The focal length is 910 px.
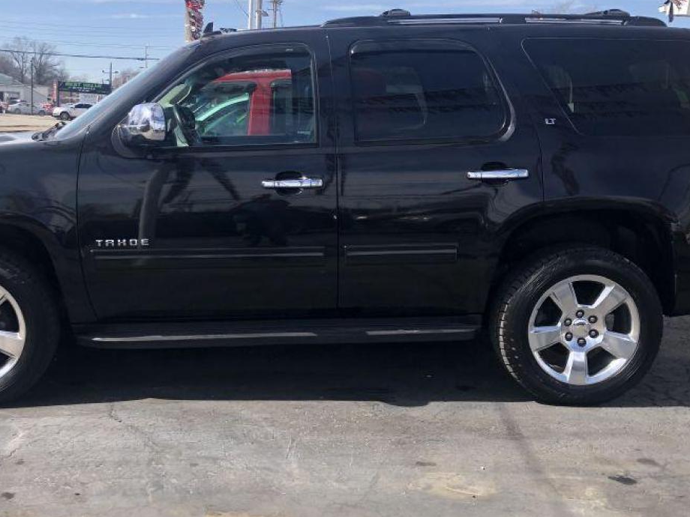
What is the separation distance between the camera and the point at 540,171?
15.6ft

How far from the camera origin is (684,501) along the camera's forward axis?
3853 mm

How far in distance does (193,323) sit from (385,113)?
4.86 ft

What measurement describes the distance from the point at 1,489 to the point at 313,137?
2.23m

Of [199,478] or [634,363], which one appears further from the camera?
[634,363]

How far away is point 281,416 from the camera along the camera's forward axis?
15.3 feet

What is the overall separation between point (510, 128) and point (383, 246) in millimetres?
909

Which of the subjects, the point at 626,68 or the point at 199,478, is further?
the point at 626,68

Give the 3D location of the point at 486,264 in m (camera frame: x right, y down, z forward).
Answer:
(0.73, 0.03, 4.79)

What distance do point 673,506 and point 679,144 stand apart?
1980mm

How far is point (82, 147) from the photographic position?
14.8 ft

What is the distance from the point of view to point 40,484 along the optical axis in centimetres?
381

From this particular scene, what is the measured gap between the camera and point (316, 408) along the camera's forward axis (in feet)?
15.7

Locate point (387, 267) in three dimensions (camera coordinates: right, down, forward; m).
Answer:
(0.22, 0.04, 4.70)

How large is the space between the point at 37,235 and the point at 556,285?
267 cm

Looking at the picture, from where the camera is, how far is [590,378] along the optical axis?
16.2 ft

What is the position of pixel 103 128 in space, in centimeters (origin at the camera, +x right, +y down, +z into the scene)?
(-123, -66, 456)

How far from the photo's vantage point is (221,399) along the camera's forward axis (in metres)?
4.87

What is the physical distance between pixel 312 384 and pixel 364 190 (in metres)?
1.22

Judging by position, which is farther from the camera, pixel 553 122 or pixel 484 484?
pixel 553 122

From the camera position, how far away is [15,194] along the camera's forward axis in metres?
4.41
